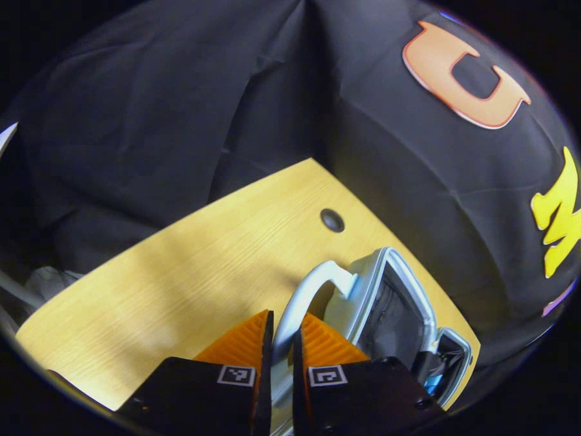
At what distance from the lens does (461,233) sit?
33.9 cm

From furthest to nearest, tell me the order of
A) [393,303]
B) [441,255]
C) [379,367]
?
[441,255]
[393,303]
[379,367]

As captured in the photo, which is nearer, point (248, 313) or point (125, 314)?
point (125, 314)

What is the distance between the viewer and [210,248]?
0.202 m

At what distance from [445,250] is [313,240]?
34.9 cm

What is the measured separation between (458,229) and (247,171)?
21.92 inches

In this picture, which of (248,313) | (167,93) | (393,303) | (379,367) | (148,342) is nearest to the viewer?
(379,367)

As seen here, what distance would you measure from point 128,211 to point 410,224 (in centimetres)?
81.0

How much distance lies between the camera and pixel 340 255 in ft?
1.001

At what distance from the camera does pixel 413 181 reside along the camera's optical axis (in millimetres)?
360

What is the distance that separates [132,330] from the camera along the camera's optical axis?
0.109 metres

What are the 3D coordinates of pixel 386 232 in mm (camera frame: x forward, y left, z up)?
(425, -215, -36)

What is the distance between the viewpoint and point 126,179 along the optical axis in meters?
0.444

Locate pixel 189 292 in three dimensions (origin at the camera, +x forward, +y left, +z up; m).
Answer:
(0.163, 0.094, -0.078)

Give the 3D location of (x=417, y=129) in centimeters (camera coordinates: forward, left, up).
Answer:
(30.5, -24.5, 19.5)

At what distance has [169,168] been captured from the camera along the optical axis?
0.474m

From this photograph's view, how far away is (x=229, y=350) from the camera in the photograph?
79 mm

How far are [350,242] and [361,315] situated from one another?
20.7 cm

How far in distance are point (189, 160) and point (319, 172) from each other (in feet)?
1.109

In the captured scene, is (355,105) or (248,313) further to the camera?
(355,105)

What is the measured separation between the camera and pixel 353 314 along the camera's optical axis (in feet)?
0.467

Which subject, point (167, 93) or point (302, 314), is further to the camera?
point (167, 93)

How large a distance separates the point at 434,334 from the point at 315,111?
52.4 centimetres
